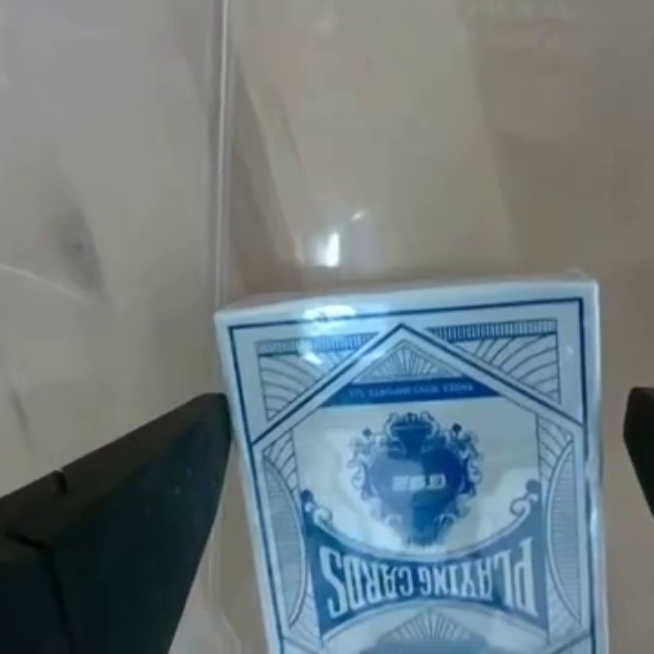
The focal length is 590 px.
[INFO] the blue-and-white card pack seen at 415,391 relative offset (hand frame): Left by 0.5 cm, then up by 0.7 cm, then back by 0.1 cm
